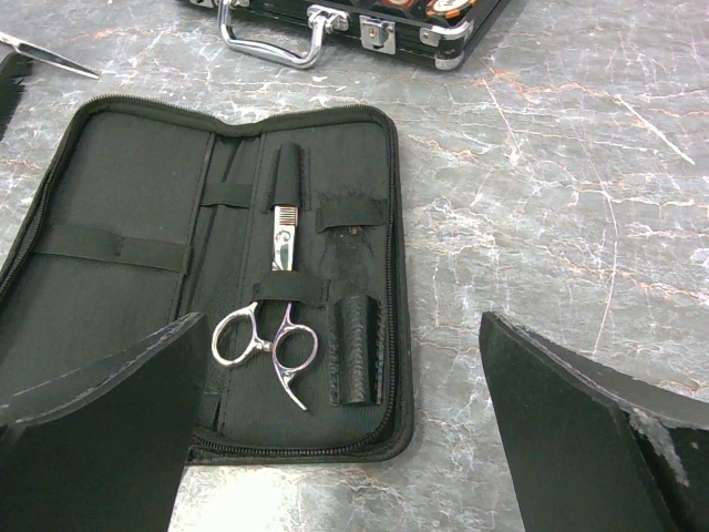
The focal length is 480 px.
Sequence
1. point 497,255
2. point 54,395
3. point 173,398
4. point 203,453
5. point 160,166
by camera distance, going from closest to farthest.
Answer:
1. point 54,395
2. point 173,398
3. point 203,453
4. point 497,255
5. point 160,166

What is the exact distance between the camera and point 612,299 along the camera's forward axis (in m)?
0.242

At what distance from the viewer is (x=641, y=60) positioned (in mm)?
333

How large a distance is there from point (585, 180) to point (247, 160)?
211 millimetres

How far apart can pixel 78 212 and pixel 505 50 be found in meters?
0.311

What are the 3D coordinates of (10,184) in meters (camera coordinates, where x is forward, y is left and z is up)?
(0.341, 0.250, 0.059)

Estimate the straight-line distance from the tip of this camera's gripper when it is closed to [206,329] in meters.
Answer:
0.043

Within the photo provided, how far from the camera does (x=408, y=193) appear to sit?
0.963 feet

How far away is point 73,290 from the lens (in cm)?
24.4

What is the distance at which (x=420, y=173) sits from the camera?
11.85 inches

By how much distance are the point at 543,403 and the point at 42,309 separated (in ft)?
0.783

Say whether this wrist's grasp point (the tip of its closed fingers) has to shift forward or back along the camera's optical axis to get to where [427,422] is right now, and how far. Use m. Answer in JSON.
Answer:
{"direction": "forward", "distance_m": 0.071}

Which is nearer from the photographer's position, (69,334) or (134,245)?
(69,334)

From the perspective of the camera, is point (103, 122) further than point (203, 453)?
Yes

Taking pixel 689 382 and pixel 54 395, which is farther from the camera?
pixel 689 382

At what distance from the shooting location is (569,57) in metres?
0.344

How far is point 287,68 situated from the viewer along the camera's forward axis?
0.375m

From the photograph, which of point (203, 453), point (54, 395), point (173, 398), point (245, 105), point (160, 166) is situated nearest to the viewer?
point (54, 395)

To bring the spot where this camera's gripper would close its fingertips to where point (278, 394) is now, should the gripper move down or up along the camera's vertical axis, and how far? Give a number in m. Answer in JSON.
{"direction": "down", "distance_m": 0.043}

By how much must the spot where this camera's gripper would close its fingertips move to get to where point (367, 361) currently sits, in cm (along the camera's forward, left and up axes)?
(7.2, -0.9, -2.7)

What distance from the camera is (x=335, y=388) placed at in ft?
0.725

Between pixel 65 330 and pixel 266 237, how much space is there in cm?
11.3

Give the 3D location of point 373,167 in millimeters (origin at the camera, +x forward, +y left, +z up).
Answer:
(293, -12, 60)

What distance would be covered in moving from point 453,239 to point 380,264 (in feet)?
0.157

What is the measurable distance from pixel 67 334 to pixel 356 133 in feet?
0.667

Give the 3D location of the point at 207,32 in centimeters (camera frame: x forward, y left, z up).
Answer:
(41.6, 12.9, 20.5)

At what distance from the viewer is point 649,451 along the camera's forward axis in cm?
6.6
